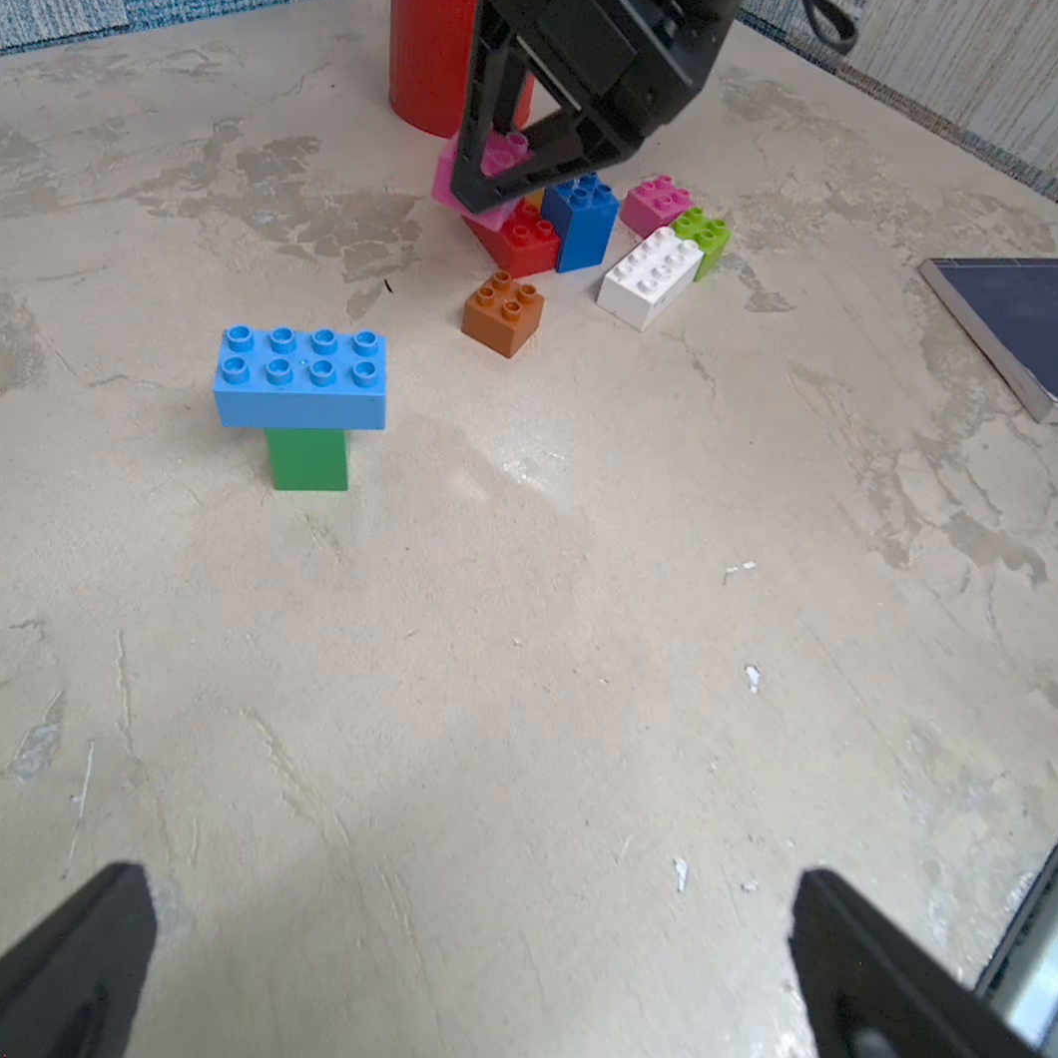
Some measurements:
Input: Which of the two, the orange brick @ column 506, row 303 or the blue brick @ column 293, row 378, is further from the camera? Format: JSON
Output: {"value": "orange brick"}
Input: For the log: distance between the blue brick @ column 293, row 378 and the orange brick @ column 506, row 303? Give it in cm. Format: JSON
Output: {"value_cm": 13.4}
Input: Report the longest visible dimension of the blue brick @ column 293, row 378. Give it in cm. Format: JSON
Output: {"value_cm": 6.1}
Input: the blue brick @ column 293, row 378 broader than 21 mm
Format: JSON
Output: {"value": true}
